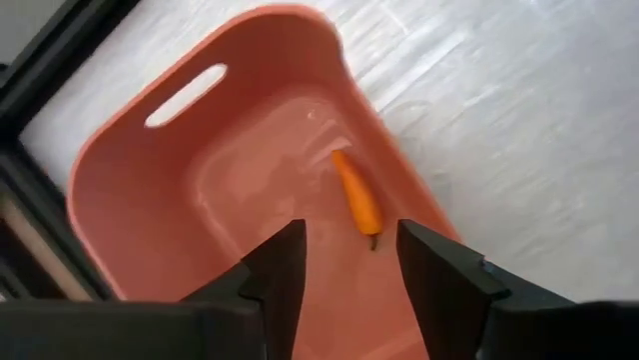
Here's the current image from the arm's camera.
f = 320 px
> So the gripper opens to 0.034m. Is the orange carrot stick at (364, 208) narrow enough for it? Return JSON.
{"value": true}
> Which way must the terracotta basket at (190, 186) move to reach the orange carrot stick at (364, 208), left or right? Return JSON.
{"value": "right"}
